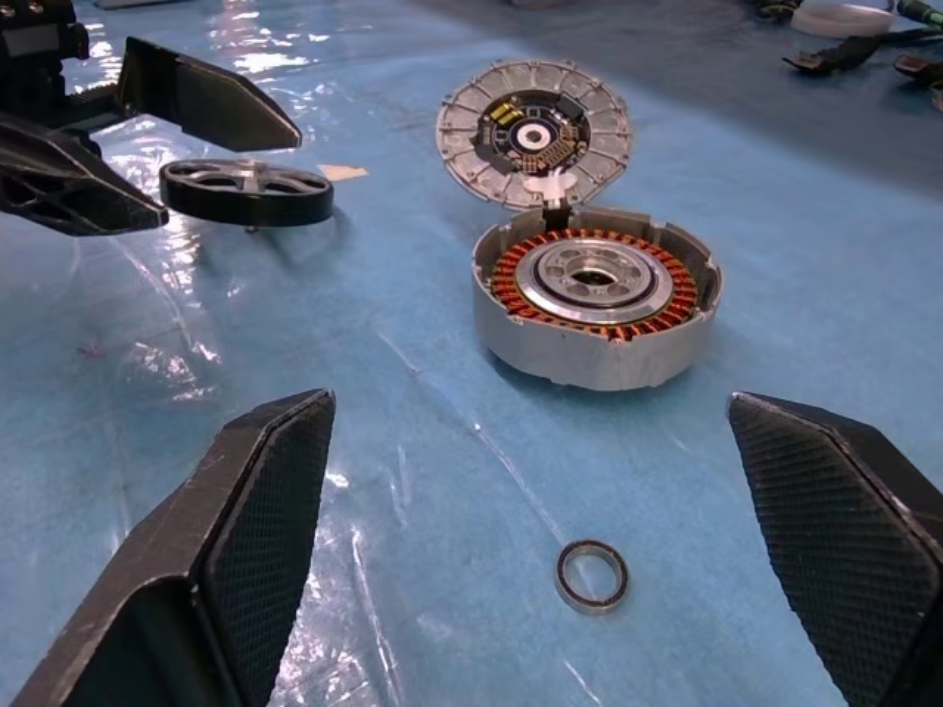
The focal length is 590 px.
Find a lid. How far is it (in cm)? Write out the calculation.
Pixel: (535, 133)
Edge pixels: (438, 139), (629, 130)
Size in the image = sqrt((629 - 438)^2 + (139 - 130)^2) = 191 px
Real size: about 8.5 cm
Distance = focal length * real size / size in the image = 590 * 8.5 / 191 = 26.3 cm
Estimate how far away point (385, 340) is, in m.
0.229
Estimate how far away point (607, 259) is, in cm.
22.2
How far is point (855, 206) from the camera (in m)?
0.306
